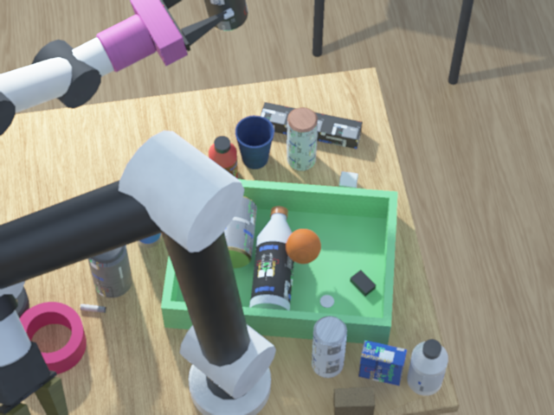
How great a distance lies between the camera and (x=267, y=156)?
2.448 m

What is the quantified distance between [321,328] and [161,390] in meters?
0.298

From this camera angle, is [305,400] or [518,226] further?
[518,226]

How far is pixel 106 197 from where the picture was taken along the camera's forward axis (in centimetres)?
162.6

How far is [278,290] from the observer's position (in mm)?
2262

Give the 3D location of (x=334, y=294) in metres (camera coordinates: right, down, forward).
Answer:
(0.099, 0.150, 2.332)

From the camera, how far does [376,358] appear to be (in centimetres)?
218.4

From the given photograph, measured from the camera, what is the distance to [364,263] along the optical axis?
2.363m

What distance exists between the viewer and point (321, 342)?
7.038 ft

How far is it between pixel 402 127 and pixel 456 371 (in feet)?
2.338

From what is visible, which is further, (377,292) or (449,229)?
(449,229)

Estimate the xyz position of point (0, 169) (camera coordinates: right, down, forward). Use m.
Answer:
(-0.503, -0.070, 2.465)

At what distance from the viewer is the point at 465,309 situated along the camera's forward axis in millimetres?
3340

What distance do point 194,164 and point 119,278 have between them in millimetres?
727

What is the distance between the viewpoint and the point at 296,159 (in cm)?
243.0

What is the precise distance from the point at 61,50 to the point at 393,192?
0.623m
